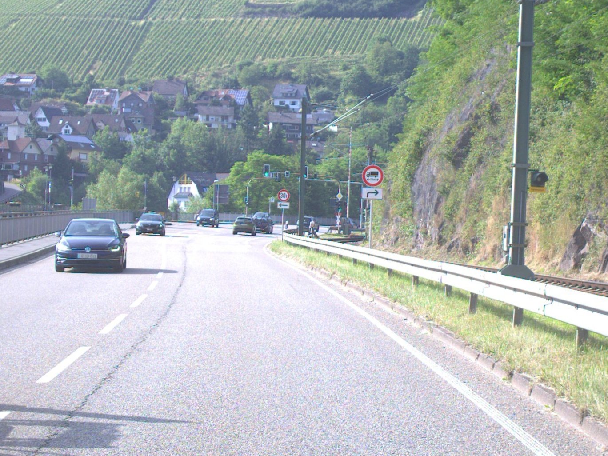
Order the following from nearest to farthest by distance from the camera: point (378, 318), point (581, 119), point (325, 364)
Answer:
point (325, 364), point (378, 318), point (581, 119)

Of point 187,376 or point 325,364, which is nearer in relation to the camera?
point 187,376

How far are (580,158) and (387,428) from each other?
142 feet

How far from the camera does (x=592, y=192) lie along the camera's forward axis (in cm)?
5025

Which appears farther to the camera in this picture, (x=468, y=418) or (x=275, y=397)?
(x=275, y=397)

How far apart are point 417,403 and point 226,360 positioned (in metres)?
3.97

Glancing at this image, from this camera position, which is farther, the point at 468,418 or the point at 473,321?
the point at 473,321

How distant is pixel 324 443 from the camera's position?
10254mm

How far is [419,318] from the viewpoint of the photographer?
22.6 metres

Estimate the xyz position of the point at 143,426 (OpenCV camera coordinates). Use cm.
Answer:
(-115, 142, 1097)

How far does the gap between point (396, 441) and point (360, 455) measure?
30.8 inches

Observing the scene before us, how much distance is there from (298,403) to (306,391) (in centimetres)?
77

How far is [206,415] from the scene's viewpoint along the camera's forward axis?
1165cm

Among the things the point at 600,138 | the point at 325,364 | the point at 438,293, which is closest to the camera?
the point at 325,364

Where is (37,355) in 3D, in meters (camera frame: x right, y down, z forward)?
(-2.90, 1.37, 16.58)

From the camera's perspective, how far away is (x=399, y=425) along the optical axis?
11.1 m

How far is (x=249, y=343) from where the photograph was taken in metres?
18.1

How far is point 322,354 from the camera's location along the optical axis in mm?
16992

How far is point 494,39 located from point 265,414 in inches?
2688

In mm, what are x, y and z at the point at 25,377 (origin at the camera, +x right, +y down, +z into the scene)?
(-2634, 1398, 14419)

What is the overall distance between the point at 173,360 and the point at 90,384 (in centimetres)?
231

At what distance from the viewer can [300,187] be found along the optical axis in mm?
73900

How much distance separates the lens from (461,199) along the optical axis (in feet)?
235
